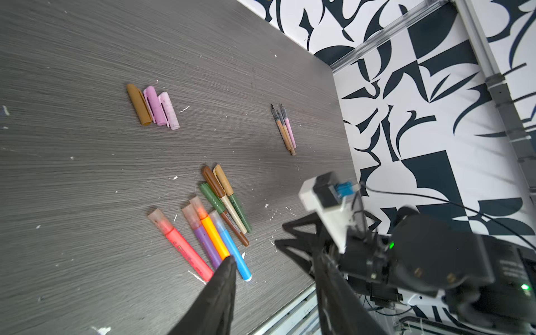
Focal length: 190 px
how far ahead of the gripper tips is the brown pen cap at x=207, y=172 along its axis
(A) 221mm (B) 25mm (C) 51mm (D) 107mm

(A) 221mm

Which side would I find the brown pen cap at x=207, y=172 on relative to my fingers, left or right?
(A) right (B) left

(B) left

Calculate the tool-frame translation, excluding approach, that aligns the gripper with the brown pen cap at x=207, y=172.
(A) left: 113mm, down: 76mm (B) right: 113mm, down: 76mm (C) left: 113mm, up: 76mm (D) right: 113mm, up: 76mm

(A) left: 113mm, down: 76mm

